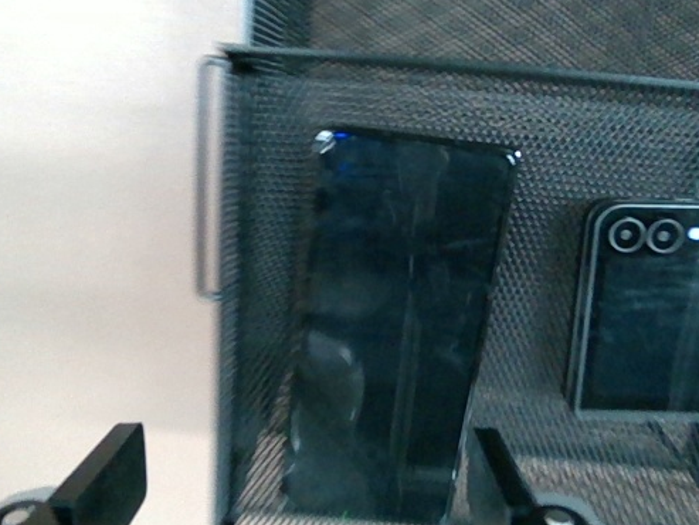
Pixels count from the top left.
**Question:** my fingertips and the black flip phone located at [685, 310], less than 7.2 centimetres apart? (yes/no)
**Answer:** No

**Question:** how far is the slim black slab phone located at [394, 382] off the gripper centerline, left or right? Write numbers in words.
**Answer:** Three centimetres right

**Question:** What is the forward (approach-axis) distance from the jaw tips to the slim black slab phone located at [394, 382]? Write numbers in words.
**Answer:** Five centimetres

